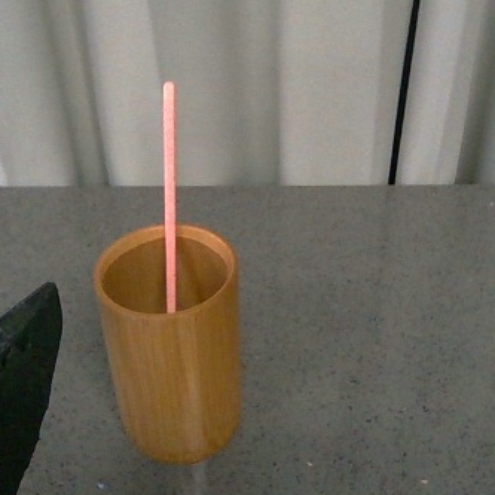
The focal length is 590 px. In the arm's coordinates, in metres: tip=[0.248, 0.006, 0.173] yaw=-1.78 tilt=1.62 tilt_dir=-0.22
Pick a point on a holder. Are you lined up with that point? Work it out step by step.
Holder: at (168, 375)
Spot straight below the gripper: below the image
Offset right in the image ~ -0.054 m
Offset up in the image ~ 0.155 m
Image right, in the arm's axes = (cos(yaw), sin(yaw)) = (cos(-1.78), sin(-1.78)) = (-0.208, -0.978)
Image up, in the arm's axes = (-sin(yaw), cos(yaw)) = (0.978, -0.208)
Move = offset right * image right + offset up * image up = -0.054 * (-0.208, -0.978) + 0.155 * (0.978, -0.208) = (0.163, 0.021) m
Target = tip + move = (0.248, 0.006) + (0.163, 0.021) = (0.411, 0.027) m
Distance to move = sqrt(0.163**2 + 0.021**2) = 0.164 m
Lined up (within 0.02 m)? 0.164 >= 0.02, so no
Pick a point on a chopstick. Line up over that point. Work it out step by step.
Chopstick: at (168, 189)
Spot straight below the gripper: below the image
Offset right in the image ~ -0.056 m
Offset up in the image ~ 0.232 m
Image right, in the arm's axes = (cos(yaw), sin(yaw)) = (cos(-1.78), sin(-1.78)) = (-0.208, -0.978)
Image up, in the arm's axes = (-sin(yaw), cos(yaw)) = (0.978, -0.208)
Move = offset right * image right + offset up * image up = -0.056 * (-0.208, -0.978) + 0.232 * (0.978, -0.208) = (0.239, 0.007) m
Target = tip + move = (0.248, 0.006) + (0.239, 0.007) = (0.487, 0.013) m
Distance to move = sqrt(0.239**2 + 0.007**2) = 0.239 m
Lined up before the move (within 0.02 m)? 0.239 >= 0.02, so no
